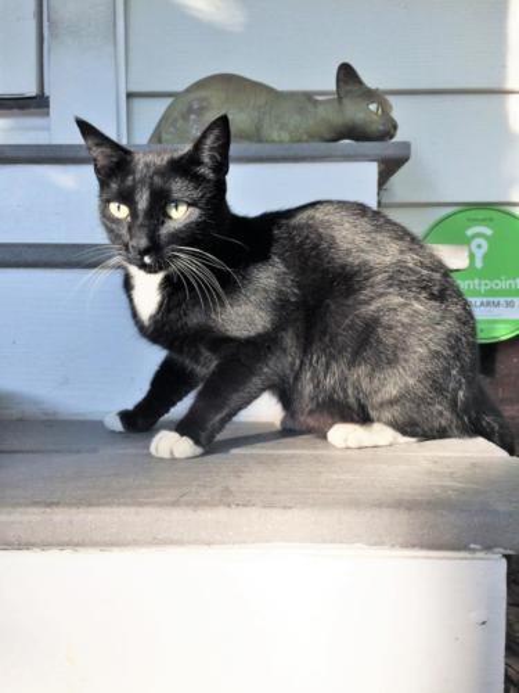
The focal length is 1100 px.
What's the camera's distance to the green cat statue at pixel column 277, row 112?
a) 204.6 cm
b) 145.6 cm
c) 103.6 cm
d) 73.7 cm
b) 145.6 cm

